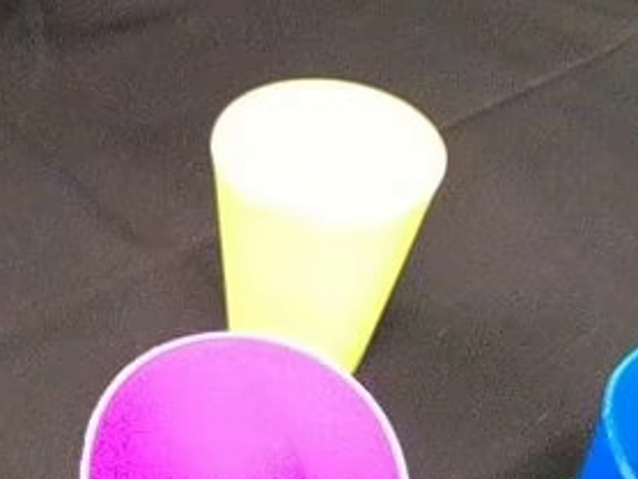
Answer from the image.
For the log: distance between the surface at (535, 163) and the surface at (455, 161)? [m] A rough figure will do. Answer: About 0.03 m, straight-line.
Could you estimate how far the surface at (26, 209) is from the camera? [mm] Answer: That's 341 mm.
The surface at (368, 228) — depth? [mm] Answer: It's roughly 234 mm from the lens.
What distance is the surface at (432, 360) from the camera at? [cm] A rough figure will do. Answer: 31 cm from the camera.
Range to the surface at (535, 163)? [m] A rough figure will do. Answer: I'd estimate 0.40 m.
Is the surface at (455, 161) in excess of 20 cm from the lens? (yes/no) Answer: yes
